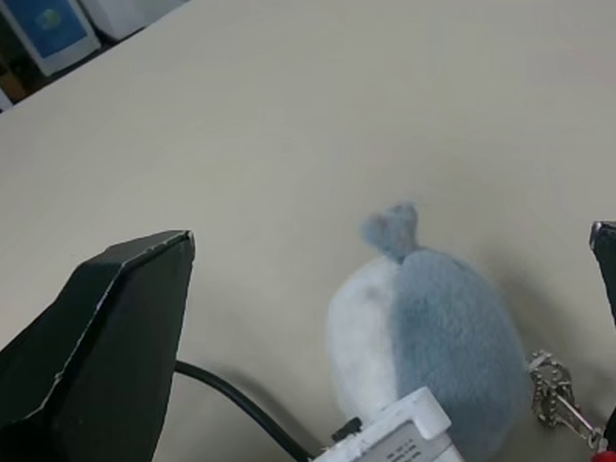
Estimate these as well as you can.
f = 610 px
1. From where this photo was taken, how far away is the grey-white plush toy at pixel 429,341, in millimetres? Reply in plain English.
The grey-white plush toy at pixel 429,341 sits about 189 mm away.
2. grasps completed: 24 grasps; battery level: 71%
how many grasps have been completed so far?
24 grasps
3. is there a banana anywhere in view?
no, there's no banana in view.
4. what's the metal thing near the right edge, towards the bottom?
a silvery ball chain with a clasp
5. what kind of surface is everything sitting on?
it's a plain, pale beige surface that looks like a tabletop.
